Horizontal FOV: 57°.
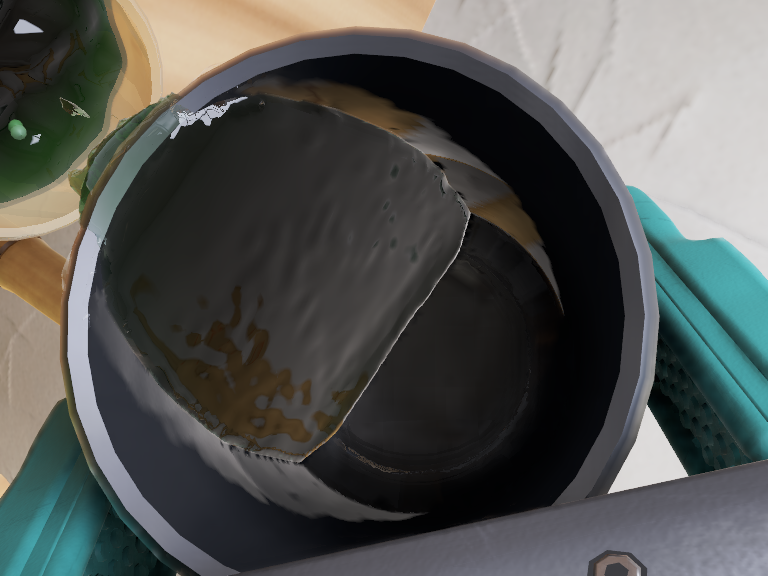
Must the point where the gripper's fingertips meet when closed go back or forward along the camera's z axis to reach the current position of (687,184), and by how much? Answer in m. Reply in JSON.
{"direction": "forward", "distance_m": 0.366}

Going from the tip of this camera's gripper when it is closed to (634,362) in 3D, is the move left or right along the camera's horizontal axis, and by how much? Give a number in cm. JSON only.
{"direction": "right", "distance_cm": 2.9}

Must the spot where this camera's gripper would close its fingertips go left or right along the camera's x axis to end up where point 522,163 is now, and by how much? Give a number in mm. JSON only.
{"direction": "right", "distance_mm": 23}

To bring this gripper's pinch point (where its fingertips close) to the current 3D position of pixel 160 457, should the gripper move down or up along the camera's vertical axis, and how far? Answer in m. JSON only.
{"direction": "down", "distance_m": 0.022}

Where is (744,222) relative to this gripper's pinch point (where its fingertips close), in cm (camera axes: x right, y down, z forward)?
(25.8, -5.0, 34.9)

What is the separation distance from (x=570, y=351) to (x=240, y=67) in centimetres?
11.3

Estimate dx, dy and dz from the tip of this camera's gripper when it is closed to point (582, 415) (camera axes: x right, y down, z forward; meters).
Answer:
(0.039, 0.023, -0.011)

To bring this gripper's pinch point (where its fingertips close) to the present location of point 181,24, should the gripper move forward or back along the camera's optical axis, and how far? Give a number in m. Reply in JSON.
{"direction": "forward", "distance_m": 0.053}

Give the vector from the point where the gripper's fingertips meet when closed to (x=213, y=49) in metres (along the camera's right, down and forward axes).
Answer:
(-0.055, -0.079, 0.067)

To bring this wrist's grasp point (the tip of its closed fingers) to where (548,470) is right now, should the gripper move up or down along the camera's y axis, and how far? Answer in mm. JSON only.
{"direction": "down", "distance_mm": 34}

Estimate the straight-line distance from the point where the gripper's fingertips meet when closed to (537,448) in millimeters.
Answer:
55

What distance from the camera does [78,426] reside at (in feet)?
0.300

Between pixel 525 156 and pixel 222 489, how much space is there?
0.076m

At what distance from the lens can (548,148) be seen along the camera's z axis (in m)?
0.097

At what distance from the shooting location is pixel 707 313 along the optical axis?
0.326 feet

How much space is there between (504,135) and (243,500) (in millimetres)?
78

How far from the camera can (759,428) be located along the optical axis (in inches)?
3.15

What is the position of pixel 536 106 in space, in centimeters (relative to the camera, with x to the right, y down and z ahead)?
(2.0, -2.3, 9.0)

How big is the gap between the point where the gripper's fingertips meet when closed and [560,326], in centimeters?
5.0

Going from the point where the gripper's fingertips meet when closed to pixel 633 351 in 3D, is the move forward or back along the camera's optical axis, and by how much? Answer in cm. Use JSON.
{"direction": "back", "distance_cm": 7.0}
